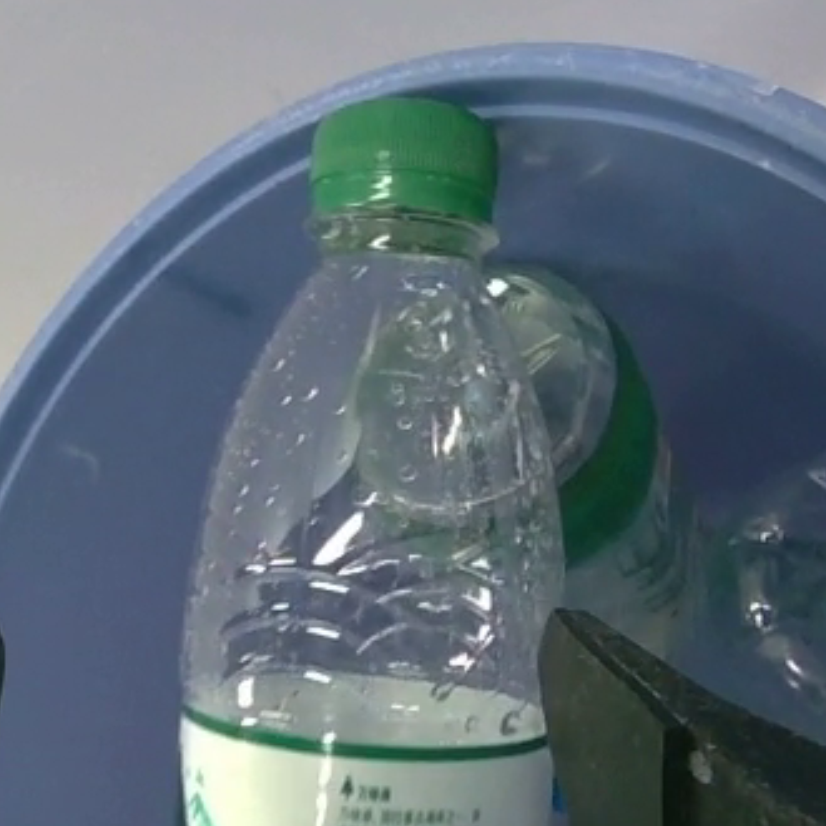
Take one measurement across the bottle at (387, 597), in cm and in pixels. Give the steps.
Real span ≈ 5.7 cm
Opposite edges: (195, 587), (548, 607)
Span in the image = √((548 - 195)² + (607 - 587)²) = 354 px
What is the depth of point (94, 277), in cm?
23.2
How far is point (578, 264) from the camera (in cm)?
21.1
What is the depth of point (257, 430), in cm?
18.3
